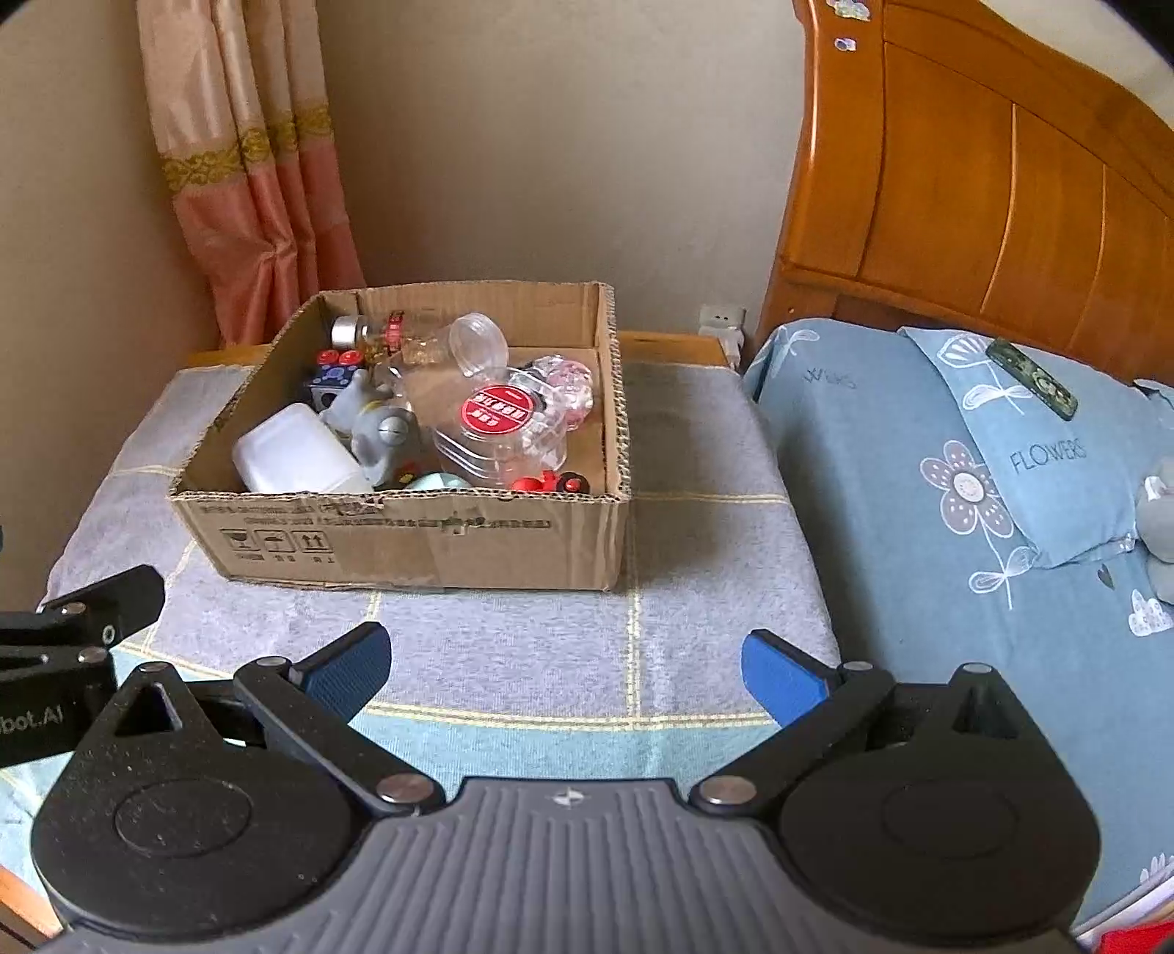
Q1. With respect to the silver cap at (x=346, y=332), is the grey checked cloth at (x=696, y=529) on the right or the left as seen in the photo?
A: right
B: left
A1. A

Q2. Where the red label at (x=499, y=419) currently is, that's where the white plastic container at (x=293, y=452) should go; what's the move in the camera's left/right, up/down and forward/back directions?
A: 12 centimetres to the right, then 2 centimetres up, then 2 centimetres forward
B: 12 centimetres to the left, then 2 centimetres up, then 2 centimetres forward
A2. A

Q3. If the robot picked up the grey figurine, would it need to carry it left or right to reach the wooden headboard at (x=975, y=184)?
A: left
B: right
A3. B

